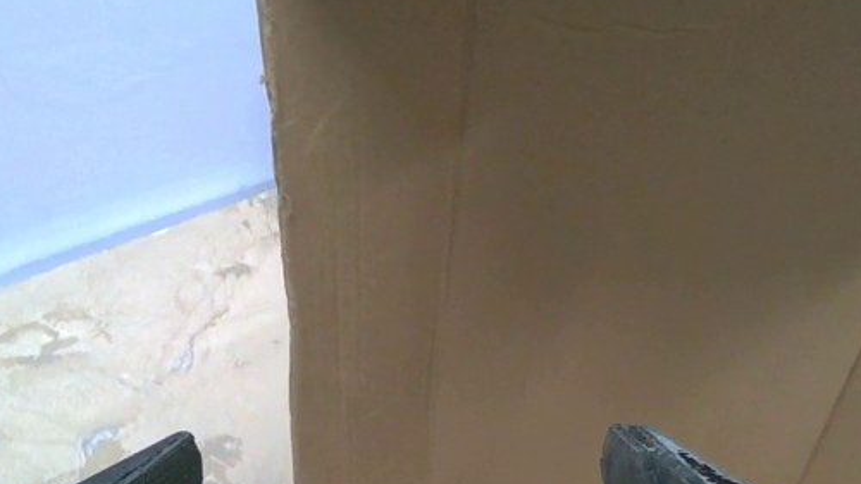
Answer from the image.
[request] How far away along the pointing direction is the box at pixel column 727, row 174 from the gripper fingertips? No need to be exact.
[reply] about 8 centimeters
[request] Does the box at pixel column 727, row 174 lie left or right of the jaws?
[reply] right
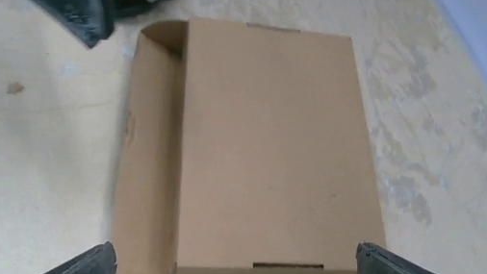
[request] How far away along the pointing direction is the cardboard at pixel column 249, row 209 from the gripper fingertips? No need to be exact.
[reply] about 13 centimeters
